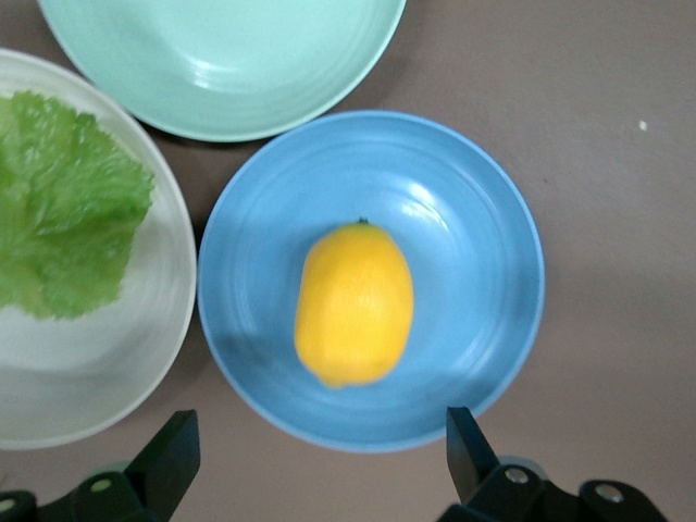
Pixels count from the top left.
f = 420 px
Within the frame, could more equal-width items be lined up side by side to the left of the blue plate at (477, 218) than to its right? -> yes
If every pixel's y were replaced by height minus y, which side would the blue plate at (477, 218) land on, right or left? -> right
